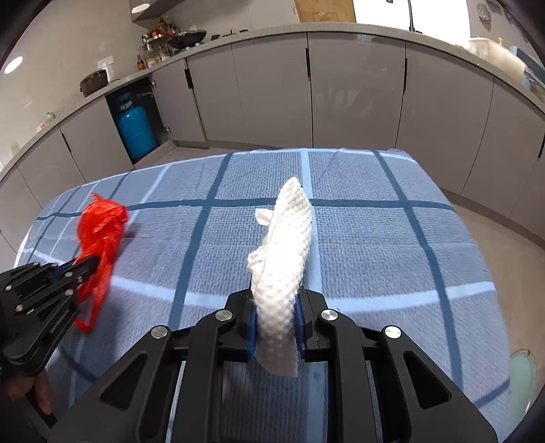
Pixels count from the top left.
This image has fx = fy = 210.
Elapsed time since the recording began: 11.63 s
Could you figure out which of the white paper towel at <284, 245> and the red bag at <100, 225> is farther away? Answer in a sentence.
As for the white paper towel at <284, 245> and the red bag at <100, 225>, the farther away is the red bag.
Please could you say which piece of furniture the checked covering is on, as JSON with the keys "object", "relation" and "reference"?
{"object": "checked covering", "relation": "on", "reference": "table"}
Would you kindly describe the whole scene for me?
The photo shows a kitchen with a table covered by a blue checked cloth, and black gripper parts reach in from the bottom and left. Grey cabinets curve around the background beneath a countertop. A crumpled white item is near the middle, and a crumpled red item is on the left.
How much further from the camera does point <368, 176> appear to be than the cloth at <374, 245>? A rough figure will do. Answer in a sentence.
From the camera, point <368, 176> is more distant than the cloth at <374, 245> by 0.06 m.
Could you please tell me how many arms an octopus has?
Eight arms
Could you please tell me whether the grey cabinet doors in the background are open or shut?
Most of the grey cabinet doors are shut.
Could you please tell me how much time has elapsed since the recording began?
11.63 seconds
